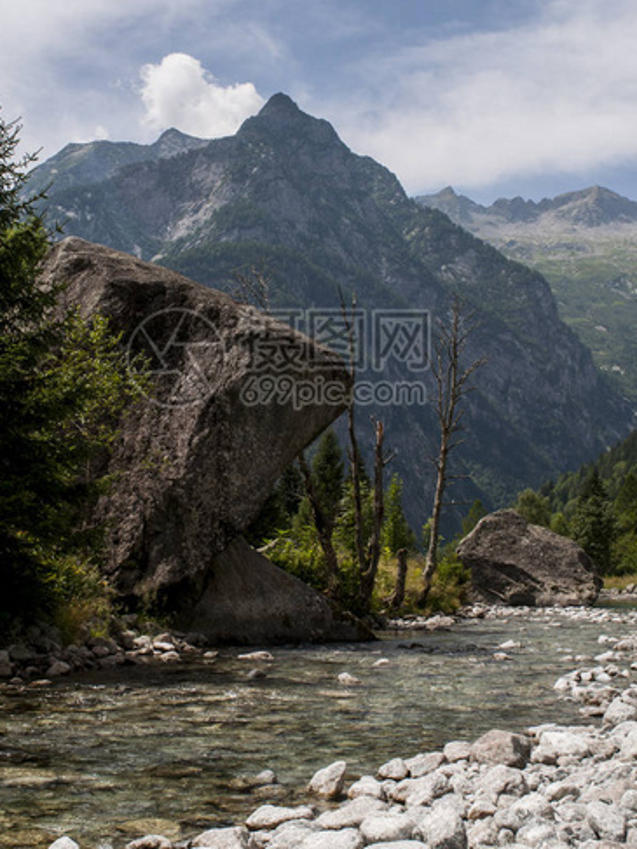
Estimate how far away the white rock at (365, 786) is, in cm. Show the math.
Edges: (347, 791), (383, 792)
Real size ≈ 28.9 cm
Size in the image = sqrt((383 - 347)^2 + (792 - 791)^2) = 36 px
Focal length ≈ 750 px
Depth = focal length * real size / size in the image = 750 * 28.9 / 36 = 602.1 cm
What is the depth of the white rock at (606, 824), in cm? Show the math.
Edges: (586, 820), (626, 820)
Real size ≈ 25.4 cm
Size in the image = 626 - 586 = 40 px
Depth = focal length * real size / size in the image = 750 * 25.4 / 40 = 476.2 cm
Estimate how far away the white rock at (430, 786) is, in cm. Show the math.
Edges: (403, 800), (450, 782)
Real size ≈ 38.1 cm
Size in the image = sqrt((450 - 403)^2 + (800 - 782)^2) = 50 px
Depth = focal length * real size / size in the image = 750 * 38.1 / 50 = 571.5 cm
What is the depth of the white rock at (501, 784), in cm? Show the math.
Edges: (475, 791), (527, 784)
Real size ≈ 40.0 cm
Size in the image = sqrt((527 - 475)^2 + (791 - 784)^2) = 52 px
Depth = focal length * real size / size in the image = 750 * 40.0 / 52 = 576.9 cm
